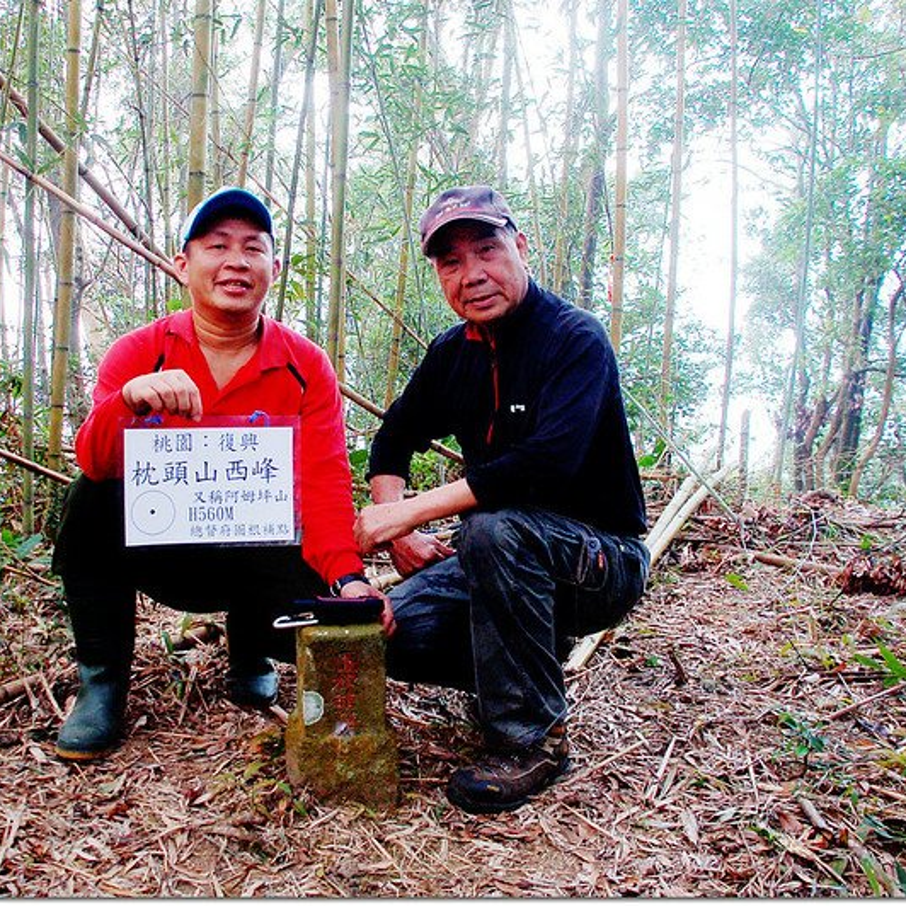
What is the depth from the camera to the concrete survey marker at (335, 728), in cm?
154.0
